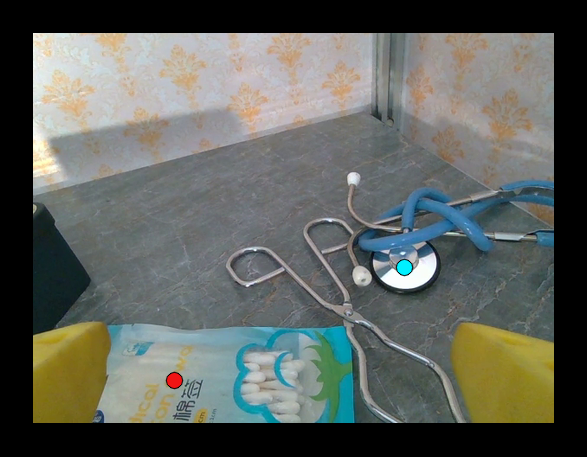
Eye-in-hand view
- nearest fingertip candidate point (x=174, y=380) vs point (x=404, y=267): point (x=174, y=380)
